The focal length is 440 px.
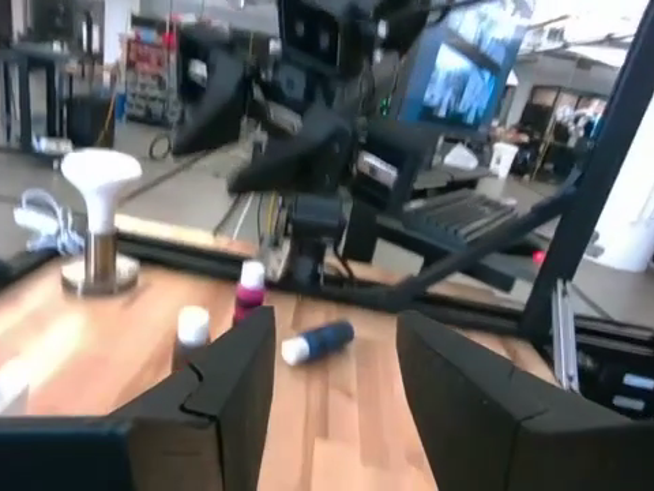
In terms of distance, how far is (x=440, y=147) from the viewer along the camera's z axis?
1191 mm

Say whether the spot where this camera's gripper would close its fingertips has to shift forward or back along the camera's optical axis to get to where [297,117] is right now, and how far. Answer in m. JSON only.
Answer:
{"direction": "forward", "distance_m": 0.176}

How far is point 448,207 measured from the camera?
3.298 ft

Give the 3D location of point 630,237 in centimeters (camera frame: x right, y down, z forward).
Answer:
(249.1, -6.1, 379.1)

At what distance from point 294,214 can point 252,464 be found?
557mm

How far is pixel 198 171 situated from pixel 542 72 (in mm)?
3552

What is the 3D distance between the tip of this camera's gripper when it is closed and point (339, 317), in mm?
539

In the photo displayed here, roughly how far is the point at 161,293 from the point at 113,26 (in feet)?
18.016

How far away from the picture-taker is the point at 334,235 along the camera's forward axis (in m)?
0.649

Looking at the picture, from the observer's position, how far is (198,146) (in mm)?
258

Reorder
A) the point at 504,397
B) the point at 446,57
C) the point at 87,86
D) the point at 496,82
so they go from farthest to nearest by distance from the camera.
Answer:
the point at 87,86 → the point at 496,82 → the point at 446,57 → the point at 504,397

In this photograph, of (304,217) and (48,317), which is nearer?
(48,317)

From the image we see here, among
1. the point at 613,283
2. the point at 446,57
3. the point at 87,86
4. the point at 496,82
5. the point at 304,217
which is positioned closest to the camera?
the point at 304,217

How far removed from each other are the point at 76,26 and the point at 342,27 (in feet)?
14.146

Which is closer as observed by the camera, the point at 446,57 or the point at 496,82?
the point at 446,57

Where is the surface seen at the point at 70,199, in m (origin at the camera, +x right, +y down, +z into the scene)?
(-1.834, -0.326, 3.017)

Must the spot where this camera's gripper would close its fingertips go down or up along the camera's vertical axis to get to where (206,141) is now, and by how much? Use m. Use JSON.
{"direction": "up", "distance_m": 0.083}

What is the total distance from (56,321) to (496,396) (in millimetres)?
546

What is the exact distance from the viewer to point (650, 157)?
3620mm

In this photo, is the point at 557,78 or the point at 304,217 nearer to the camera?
the point at 304,217

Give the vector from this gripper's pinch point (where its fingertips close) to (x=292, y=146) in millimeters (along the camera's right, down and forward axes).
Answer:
(-23, -77, 143)

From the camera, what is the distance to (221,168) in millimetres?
4649

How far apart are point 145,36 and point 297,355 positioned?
5744mm

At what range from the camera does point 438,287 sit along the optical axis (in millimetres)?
796

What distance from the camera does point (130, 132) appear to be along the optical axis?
511.6 cm

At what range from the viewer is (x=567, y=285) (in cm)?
66.0

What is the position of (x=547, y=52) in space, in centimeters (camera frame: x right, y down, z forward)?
(213.1, -187.7, 443.7)
